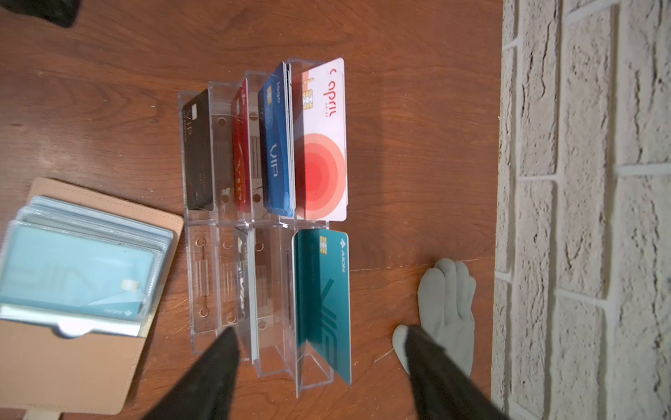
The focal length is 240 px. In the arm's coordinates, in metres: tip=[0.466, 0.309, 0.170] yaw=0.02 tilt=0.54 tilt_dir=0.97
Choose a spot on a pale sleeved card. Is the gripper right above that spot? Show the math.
Pale sleeved card: pixel (72, 277)
Going straight down, the gripper lands at: (282, 274)
Offset right in the picture ≈ -0.150 m
Offset up in the picture ≈ -0.004 m
Picture right, in the arm's axes = (cos(yaw), sin(yaw)) = (cos(0.02), sin(0.02)) = (1.000, 0.020)
Picture up, in the arm's axes = (-sin(yaw), cos(yaw)) = (-0.020, 1.000)
Move = offset right * picture right + offset up * picture up = -0.150 * (1.000, 0.020) + (-0.004) * (-0.020, 1.000) = (-0.150, -0.007) m
Target = tip + move = (0.466, 0.309) + (-0.150, -0.007) = (0.316, 0.302) m
Length of the move = sqrt((-0.150)^2 + (-0.007)^2) = 0.150 m
Lined up (within 0.02 m)? 0.150 >= 0.02, so no
